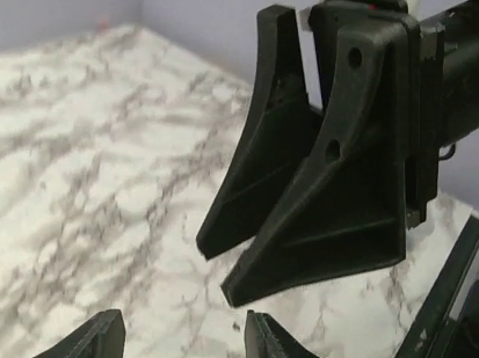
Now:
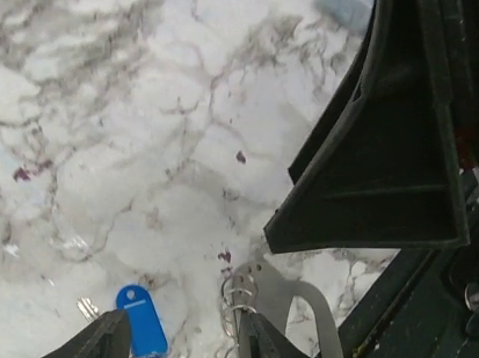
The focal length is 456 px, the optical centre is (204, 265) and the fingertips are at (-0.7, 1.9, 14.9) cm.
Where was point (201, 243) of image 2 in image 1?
out of view
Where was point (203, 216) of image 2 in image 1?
out of view
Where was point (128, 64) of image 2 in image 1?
[143, 282]
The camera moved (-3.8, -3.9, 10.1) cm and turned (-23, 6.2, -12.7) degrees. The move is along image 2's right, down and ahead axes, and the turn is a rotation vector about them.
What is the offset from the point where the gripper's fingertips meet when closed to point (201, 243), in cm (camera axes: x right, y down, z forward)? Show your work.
Match in image 1: out of view, so can't triangulate
Estimated depth: about 30.1 cm
Right of the camera = (x - centre x) * depth / focal length = (201 - 204) * 30.1 / 456 = -0.2 cm
Down from the camera = (y - centre y) * depth / focal length = (243 - 265) * 30.1 / 456 = -1.5 cm
Offset = (right, down, depth) - fingertips = (-0.2, -1.5, 30.1) - (-0.7, 1.9, 14.9) = (0.5, -3.4, 15.2) cm
Would closing now pinch that exact spot? no
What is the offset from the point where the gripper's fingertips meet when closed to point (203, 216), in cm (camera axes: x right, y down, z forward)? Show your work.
Match in image 1: out of view, so can't triangulate
Estimated depth: about 30.8 cm
Right of the camera = (x - centre x) * depth / focal length = (203 - 204) * 30.8 / 456 = -0.1 cm
Down from the camera = (y - centre y) * depth / focal length = (216 - 265) * 30.8 / 456 = -3.3 cm
Offset = (right, down, depth) - fingertips = (-0.1, -3.3, 30.8) - (-0.7, 1.9, 14.9) = (0.6, -5.2, 15.9) cm
Would closing now pinch that exact spot? no
